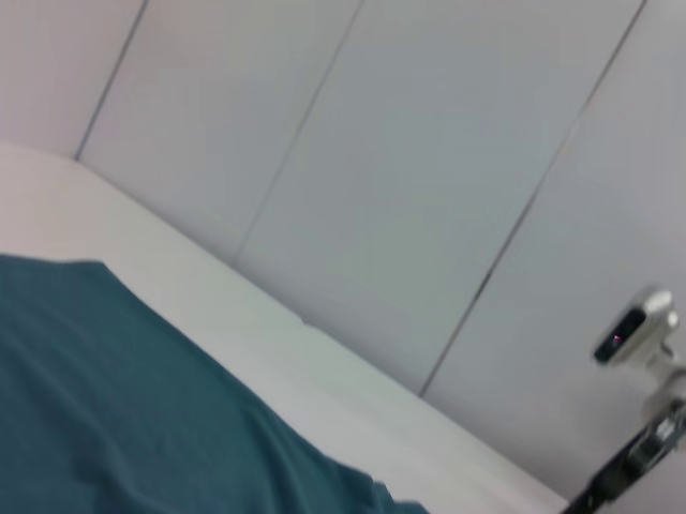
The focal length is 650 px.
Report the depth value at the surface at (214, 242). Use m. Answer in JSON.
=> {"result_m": 1.10}
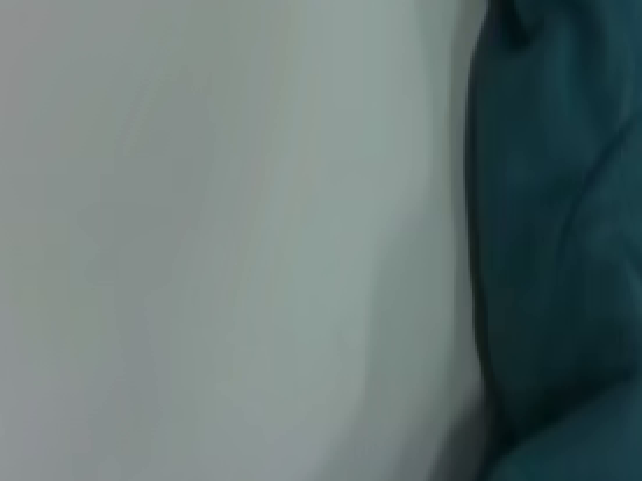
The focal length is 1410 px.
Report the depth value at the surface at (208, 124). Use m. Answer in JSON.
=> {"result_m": 0.21}
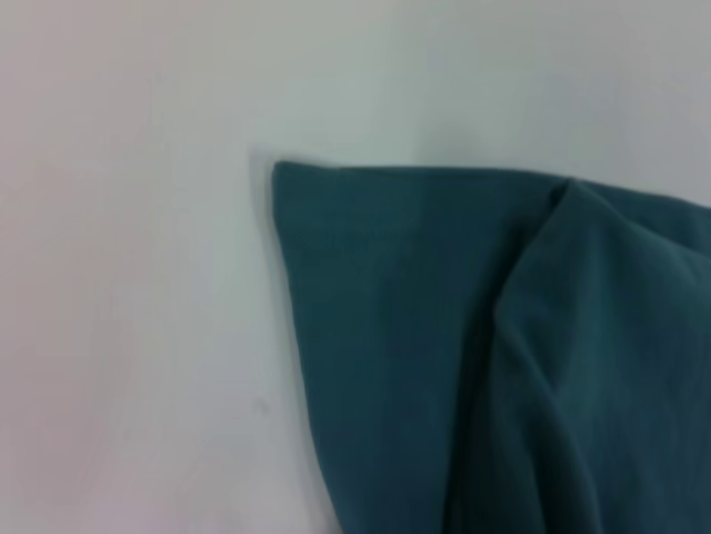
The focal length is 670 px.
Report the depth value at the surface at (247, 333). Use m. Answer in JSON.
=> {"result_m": 0.19}
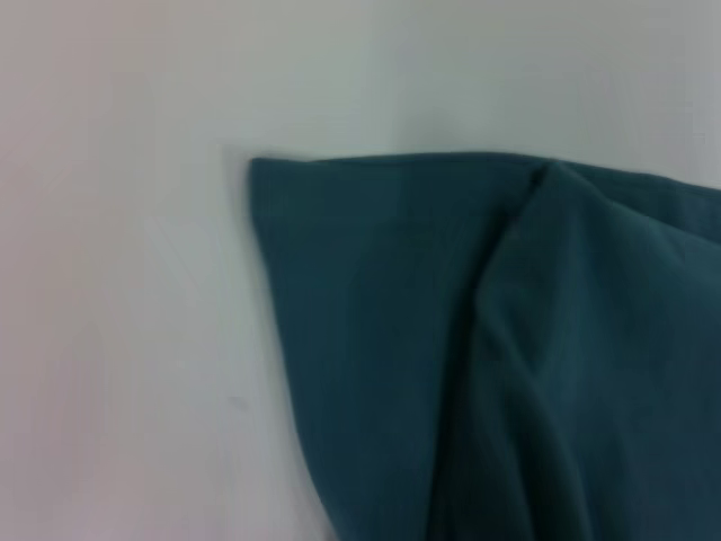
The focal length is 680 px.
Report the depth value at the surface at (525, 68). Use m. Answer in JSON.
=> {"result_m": 0.26}
